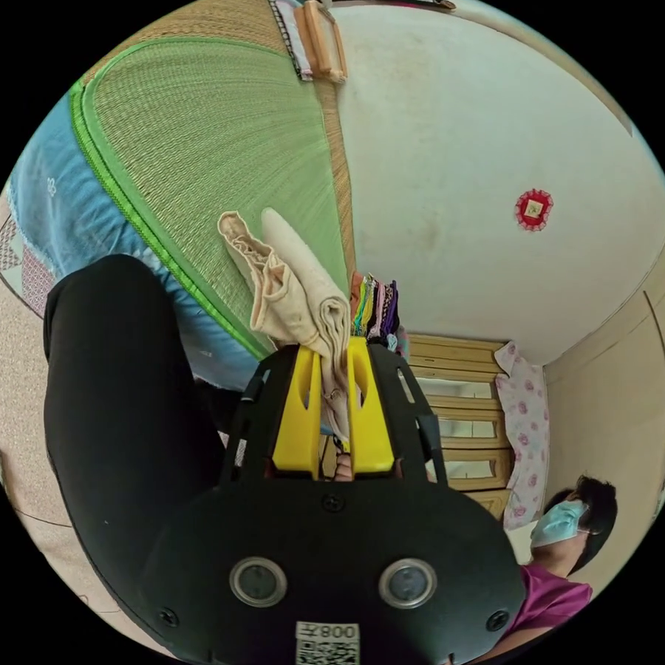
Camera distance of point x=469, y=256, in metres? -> 1.600 metres.
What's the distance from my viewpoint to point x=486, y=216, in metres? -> 1.210 metres.
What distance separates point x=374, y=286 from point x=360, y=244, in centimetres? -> 42.1 centimetres.
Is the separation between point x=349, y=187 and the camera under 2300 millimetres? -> Yes.
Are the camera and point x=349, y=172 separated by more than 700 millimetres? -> Yes.
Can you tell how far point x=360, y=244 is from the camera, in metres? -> 1.779 metres.
